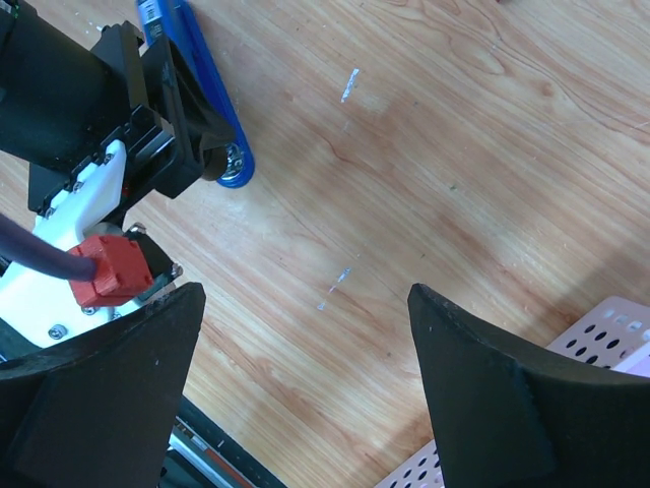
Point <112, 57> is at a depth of 18.3 centimeters.
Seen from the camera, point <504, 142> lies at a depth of 27.7 centimeters.
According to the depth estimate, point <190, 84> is 24.2 centimeters from the camera.
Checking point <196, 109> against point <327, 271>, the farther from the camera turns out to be point <327, 271>.
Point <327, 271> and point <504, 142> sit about 16.0 centimeters from each other.
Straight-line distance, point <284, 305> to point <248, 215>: 7.9 centimeters.
